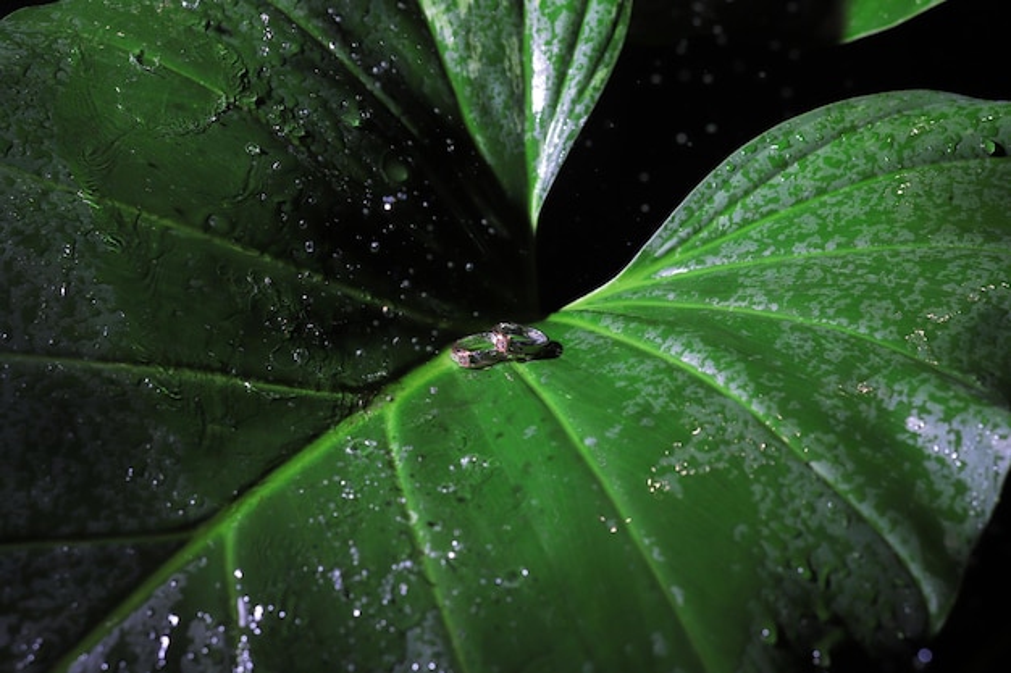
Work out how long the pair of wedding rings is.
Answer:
1.4 inches
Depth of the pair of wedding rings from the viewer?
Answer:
21.5 inches
